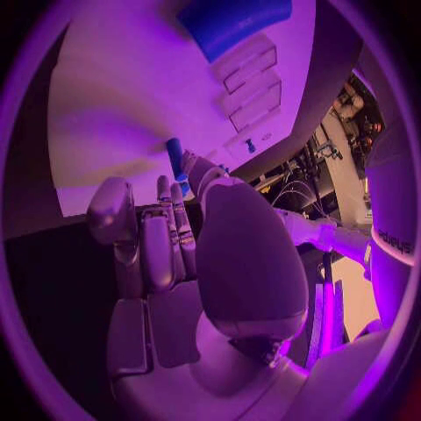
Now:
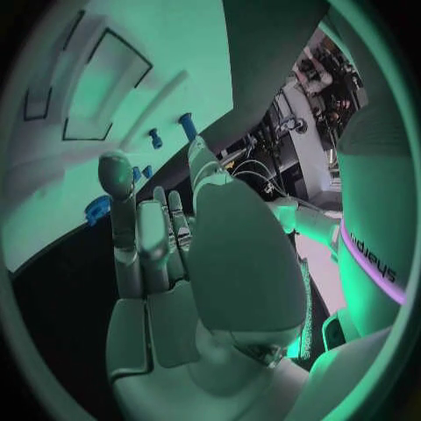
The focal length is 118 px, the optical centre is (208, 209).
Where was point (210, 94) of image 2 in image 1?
[282, 122]
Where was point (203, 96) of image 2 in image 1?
[279, 123]
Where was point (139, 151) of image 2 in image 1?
[231, 151]
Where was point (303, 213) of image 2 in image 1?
[340, 231]
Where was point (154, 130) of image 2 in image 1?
[249, 139]
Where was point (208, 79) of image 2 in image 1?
[285, 112]
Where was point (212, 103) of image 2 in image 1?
[281, 128]
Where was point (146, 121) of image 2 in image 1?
[249, 130]
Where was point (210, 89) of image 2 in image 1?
[284, 119]
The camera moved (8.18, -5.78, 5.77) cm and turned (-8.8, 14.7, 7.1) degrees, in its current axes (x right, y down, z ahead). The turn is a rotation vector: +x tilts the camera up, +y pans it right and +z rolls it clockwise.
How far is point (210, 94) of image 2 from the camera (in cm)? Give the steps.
Match in image 1: (282, 122)
Lens distortion: too large to triangulate
Depth by eye ≈ 14.1 cm
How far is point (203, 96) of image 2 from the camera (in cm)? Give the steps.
Match in image 1: (279, 123)
Lens distortion: too large to triangulate
Depth by eye ≈ 13.7 cm
